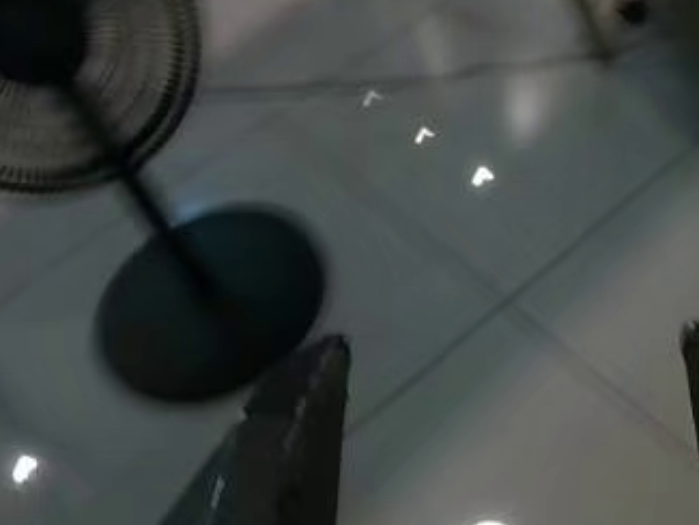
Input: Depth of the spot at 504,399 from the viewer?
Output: The camera is 0.924 metres from the spot at 504,399.
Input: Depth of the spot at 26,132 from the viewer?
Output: The camera is 0.922 metres from the spot at 26,132.
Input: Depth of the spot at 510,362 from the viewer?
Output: The camera is 0.950 metres from the spot at 510,362.
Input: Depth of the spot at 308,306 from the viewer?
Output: The camera is 1.080 metres from the spot at 308,306.
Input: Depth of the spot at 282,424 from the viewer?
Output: The camera is 0.090 metres from the spot at 282,424.
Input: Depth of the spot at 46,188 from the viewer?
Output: The camera is 0.910 metres from the spot at 46,188.
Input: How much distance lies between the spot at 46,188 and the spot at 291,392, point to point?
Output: Looks like 0.869 metres.
